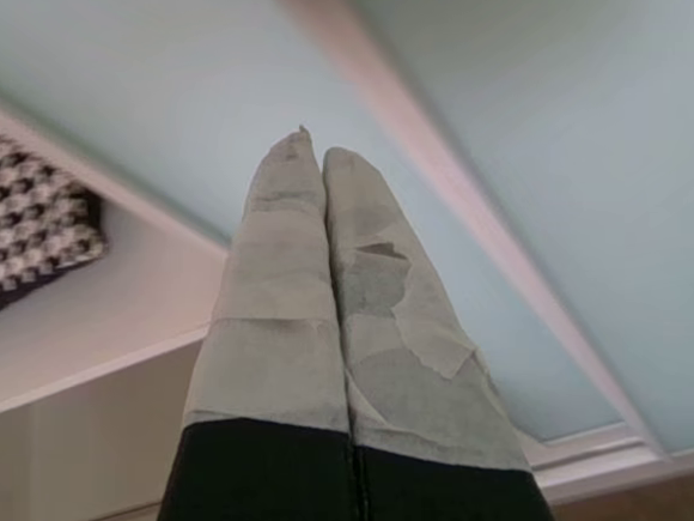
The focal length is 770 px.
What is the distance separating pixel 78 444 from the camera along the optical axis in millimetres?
1128

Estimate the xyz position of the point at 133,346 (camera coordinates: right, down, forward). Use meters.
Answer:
(-0.159, 0.064, 0.564)

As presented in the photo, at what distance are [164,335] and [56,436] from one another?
703 mm

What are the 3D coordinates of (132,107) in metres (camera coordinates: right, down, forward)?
(-0.065, -0.046, 0.225)

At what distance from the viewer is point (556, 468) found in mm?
887

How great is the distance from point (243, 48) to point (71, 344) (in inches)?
17.65

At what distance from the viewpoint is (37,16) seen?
18.3 cm

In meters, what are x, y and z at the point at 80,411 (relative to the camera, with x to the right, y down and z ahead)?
(-0.404, 0.230, 1.142)

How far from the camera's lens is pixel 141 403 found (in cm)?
110.8

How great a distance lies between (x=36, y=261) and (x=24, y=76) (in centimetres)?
37.2

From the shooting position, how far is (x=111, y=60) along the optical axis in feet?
0.66

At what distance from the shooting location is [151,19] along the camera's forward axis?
7.39 inches

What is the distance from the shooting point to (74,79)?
21.0 cm

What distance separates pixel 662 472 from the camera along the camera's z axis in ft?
2.91

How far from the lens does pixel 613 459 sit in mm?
872

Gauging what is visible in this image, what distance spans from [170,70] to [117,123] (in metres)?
0.04
